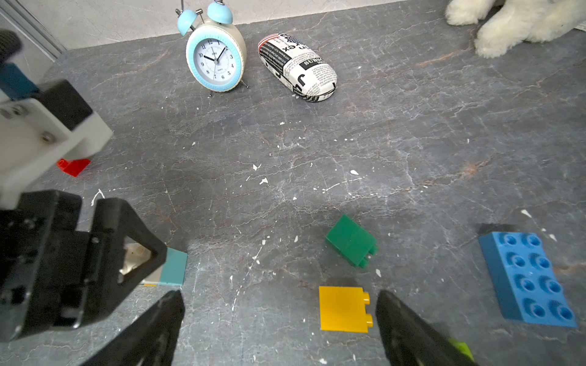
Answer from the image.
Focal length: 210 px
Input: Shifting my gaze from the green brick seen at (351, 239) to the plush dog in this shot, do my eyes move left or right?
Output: Right
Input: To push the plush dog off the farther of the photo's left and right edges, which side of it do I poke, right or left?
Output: Right
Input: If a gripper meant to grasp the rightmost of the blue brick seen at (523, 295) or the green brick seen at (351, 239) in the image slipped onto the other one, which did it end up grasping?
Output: The green brick
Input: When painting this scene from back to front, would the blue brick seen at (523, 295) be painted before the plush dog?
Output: No
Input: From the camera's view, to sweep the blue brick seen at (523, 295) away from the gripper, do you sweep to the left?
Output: No
